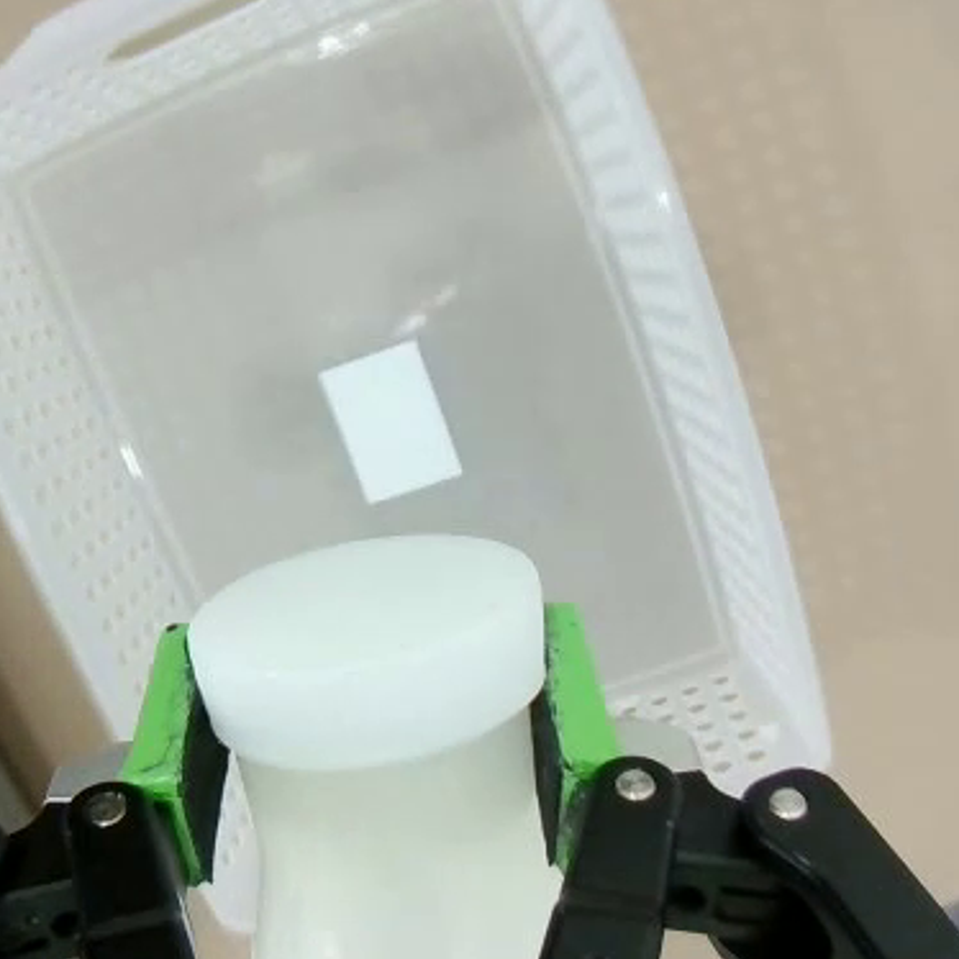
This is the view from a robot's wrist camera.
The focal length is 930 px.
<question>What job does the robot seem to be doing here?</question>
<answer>Moving a white container over a basket</answer>
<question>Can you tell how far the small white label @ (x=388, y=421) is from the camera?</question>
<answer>322mm.</answer>
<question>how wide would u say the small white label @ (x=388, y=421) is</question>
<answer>36mm.</answer>
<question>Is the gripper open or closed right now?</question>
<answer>It is closed around an object.</answer>
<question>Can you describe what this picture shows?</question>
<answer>A black gripper with green-edged fingertips holds a whitish, lidded container above a white plastic basket with perforated sides and a pale rectangle on its floor.</answer>
